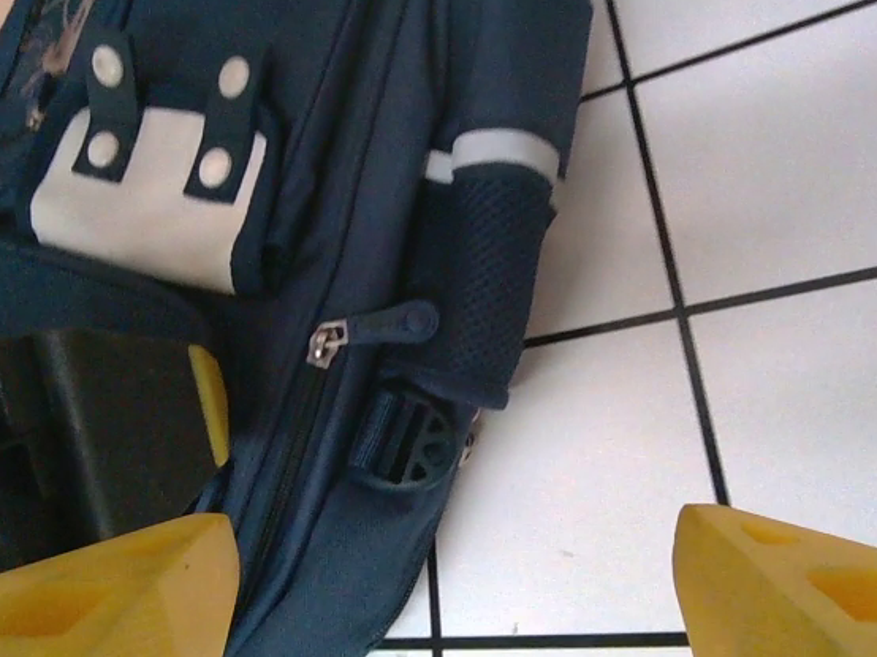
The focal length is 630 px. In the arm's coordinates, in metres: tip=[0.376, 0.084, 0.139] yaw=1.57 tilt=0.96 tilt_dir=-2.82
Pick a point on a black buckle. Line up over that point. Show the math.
Black buckle: at (406, 448)
Spot straight below the gripper: (616, 568)
Gap right in the picture ≈ -0.049 m
Gap up in the picture ≈ 0.034 m
Picture right, in the arm's axes = (cos(yaw), sin(yaw)) = (cos(1.57), sin(1.57)) = (0.001, 1.000)
Picture up, in the arm's axes = (-sin(yaw), cos(yaw)) = (-1.000, 0.001)
Move = gap right × picture right + gap up × picture up = -0.049 × (0.001, 1.000) + 0.034 × (-1.000, 0.001) = (-0.034, -0.049) m
New position = tip + move = (0.376, 0.084) + (-0.034, -0.049) = (0.342, 0.035) m
Distance to move = √((-0.034)² + (-0.049)²) = 0.060 m
Lined up before the move (within 0.02 m)? 0.060 ≥ 0.02, so no
